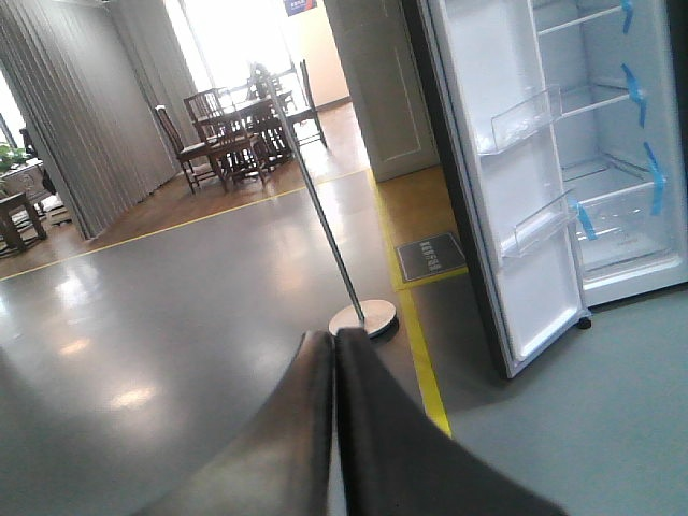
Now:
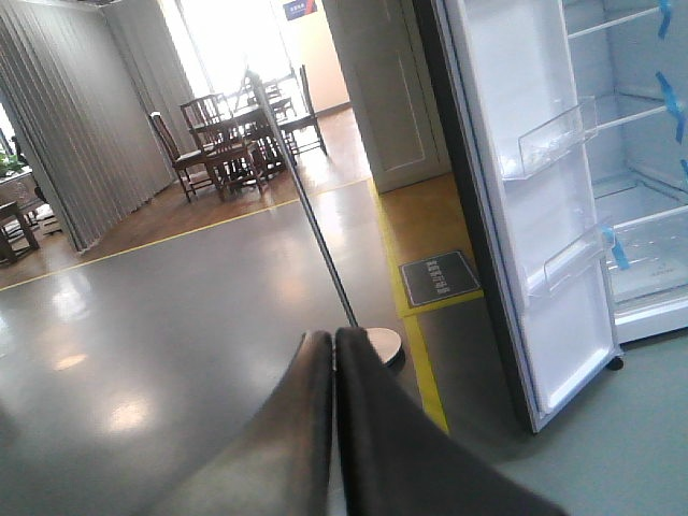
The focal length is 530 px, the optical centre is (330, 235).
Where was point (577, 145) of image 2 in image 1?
[546, 126]
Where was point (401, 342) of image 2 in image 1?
[395, 311]
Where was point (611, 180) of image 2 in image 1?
[586, 163]
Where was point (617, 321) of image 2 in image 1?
[586, 286]
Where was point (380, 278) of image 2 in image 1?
[376, 258]
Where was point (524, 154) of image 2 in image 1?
[496, 132]
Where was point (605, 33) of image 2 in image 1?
[579, 30]
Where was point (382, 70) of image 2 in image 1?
[379, 64]
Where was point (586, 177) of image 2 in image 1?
[554, 154]
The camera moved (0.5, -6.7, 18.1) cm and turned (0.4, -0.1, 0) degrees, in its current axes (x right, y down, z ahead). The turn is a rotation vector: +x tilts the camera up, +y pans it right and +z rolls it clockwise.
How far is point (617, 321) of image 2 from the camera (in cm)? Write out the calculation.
In image 1: (586, 286)
Lens distortion: small
With the camera's turn undone = (586, 286) rotated by (-0.4, 0.1, 0) degrees = (587, 290)
Parallax in y = 290 - 321 = -31 px
Pixels from centre = 290 - 235 = 55 px
Depth = (focal length * move down - pixels from centre * move ahead) / parallax = (530 * (-6.7) - 55 * 18.1) / (-31) = (-3551 - 995.5) / (-31) = -4546.5 / (-31) = 146.7 cm
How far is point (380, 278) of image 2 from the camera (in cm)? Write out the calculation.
In image 1: (376, 258)
Lens distortion: small
With the camera's turn undone = (376, 258) rotated by (-0.4, 0.1, 0) degrees = (377, 262)
Parallax in y = 262 - 278 = -16 px
Pixels from centre = 262 - 235 = 27 px
Depth = (focal length * move down - pixels from centre * move ahead) / parallax = (530 * (-6.7) - 27 * 18.1) / (-16) = (-3551 - 488.7) / (-16) = -4039.7 / (-16) = 252.5 cm
